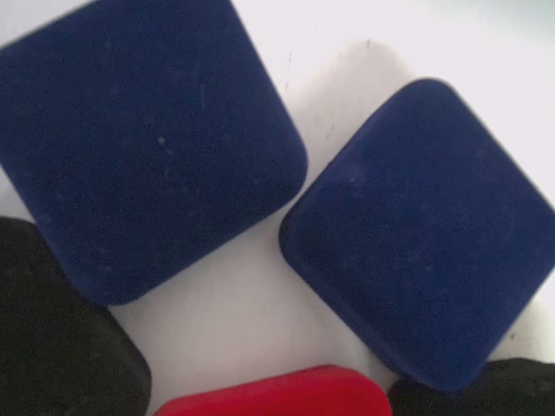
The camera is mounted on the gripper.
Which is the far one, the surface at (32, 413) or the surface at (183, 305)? the surface at (183, 305)
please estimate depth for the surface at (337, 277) 0.096 meters
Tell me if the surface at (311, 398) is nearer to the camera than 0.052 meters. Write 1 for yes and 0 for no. 0
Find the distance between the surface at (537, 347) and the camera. 0.132 meters
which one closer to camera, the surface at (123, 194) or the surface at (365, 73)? the surface at (123, 194)
